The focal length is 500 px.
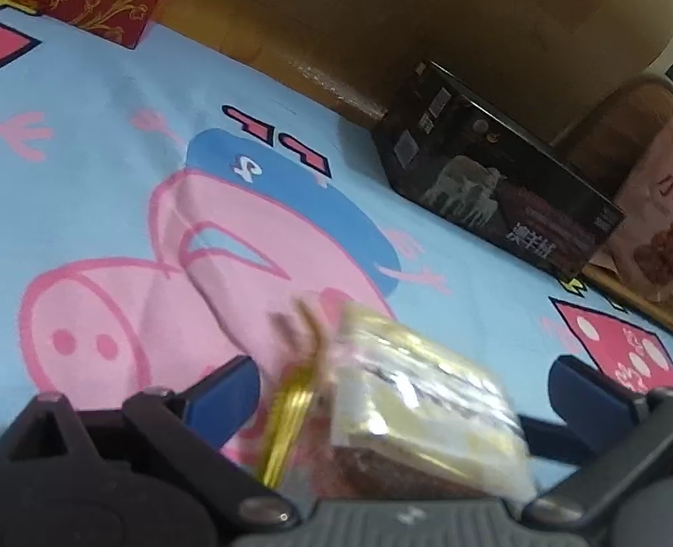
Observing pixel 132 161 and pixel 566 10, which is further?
pixel 566 10

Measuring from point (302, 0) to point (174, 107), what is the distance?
0.191 meters

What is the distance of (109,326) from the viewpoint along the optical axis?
14.4 centimetres

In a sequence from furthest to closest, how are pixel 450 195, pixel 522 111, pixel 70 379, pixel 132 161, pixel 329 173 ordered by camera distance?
1. pixel 522 111
2. pixel 450 195
3. pixel 329 173
4. pixel 132 161
5. pixel 70 379

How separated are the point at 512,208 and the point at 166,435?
33.6 cm

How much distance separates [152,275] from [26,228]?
0.050m

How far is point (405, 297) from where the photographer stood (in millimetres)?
249

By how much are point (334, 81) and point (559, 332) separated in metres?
0.290

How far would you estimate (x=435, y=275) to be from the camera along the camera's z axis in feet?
0.931

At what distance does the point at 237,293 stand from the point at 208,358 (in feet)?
0.111

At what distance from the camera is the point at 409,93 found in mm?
391

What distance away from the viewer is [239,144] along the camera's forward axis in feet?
0.877

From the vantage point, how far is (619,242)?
49.5cm

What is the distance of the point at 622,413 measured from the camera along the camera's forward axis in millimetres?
90

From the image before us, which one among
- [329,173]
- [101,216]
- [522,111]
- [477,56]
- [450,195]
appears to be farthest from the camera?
[522,111]

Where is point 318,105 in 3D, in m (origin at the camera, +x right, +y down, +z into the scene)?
(-0.017, -0.140, 0.398)

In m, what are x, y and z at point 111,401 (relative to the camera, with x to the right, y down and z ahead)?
(-0.065, 0.036, 0.127)

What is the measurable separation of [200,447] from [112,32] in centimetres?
30.2

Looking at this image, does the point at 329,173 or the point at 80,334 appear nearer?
the point at 80,334

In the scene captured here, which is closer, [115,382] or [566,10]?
[115,382]

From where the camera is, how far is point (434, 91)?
348mm

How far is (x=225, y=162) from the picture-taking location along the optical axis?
0.246m

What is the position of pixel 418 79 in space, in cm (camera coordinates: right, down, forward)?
(6.6, -16.3, 39.0)
